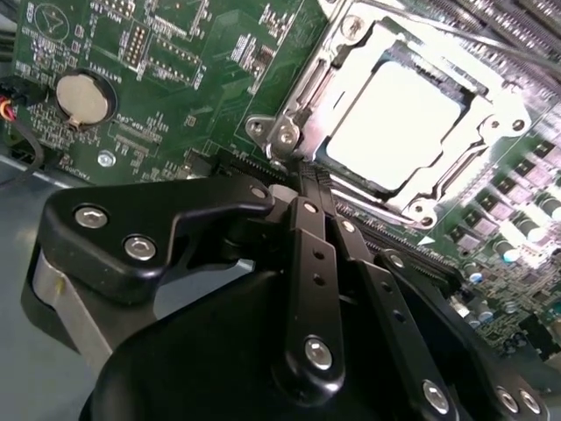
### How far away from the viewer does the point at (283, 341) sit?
~6.4 centimeters.

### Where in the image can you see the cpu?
(392, 122)

